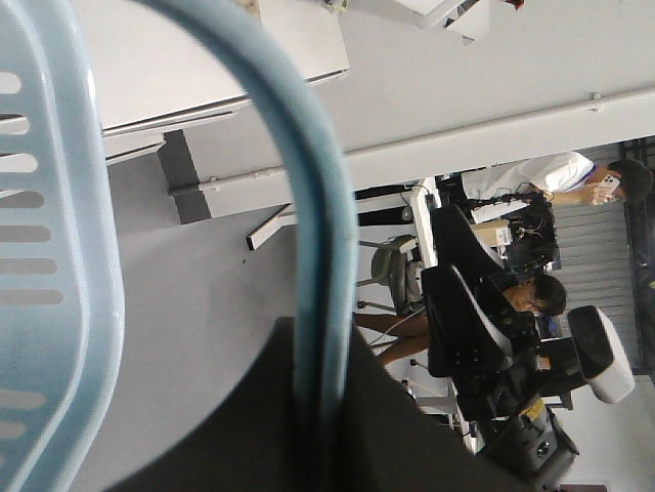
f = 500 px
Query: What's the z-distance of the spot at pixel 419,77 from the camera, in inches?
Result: 51.0 in
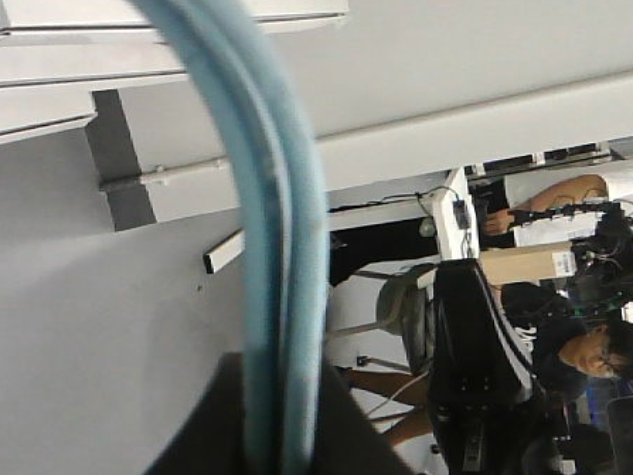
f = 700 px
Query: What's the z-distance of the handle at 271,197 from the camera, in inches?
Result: 3.4 in
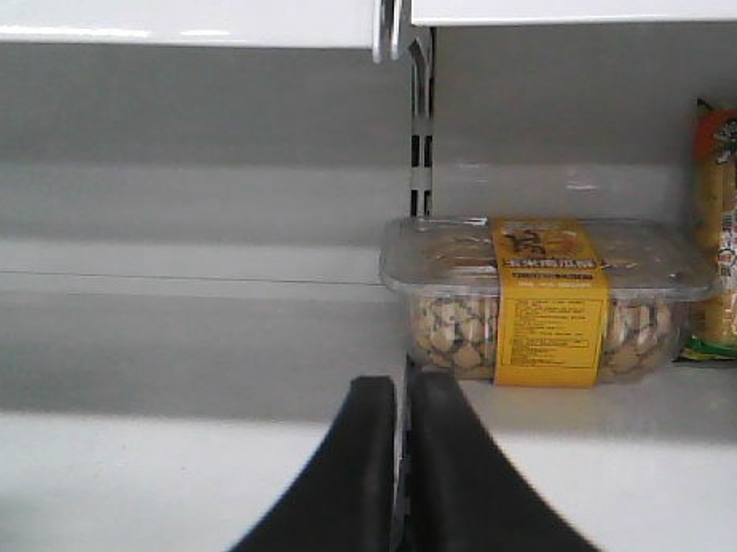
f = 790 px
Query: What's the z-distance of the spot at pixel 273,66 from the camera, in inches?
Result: 25.9 in
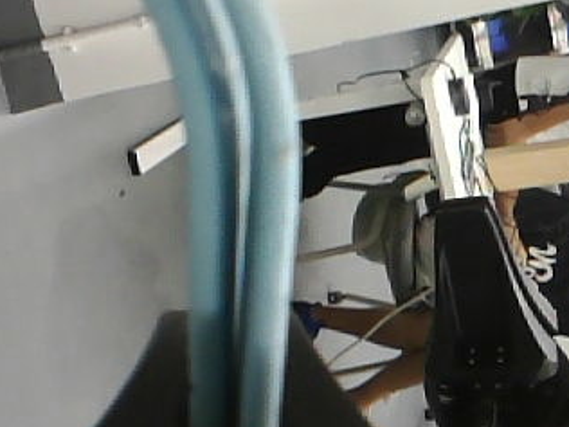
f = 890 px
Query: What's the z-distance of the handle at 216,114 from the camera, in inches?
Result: 3.4 in
